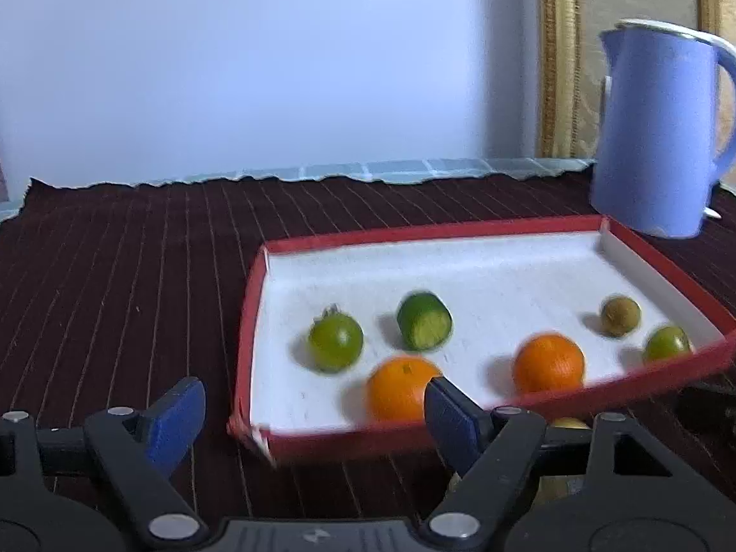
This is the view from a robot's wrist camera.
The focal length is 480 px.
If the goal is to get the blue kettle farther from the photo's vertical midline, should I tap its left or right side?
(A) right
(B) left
(B)

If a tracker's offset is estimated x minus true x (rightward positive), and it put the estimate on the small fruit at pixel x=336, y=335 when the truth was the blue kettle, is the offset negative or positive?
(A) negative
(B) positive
(A)

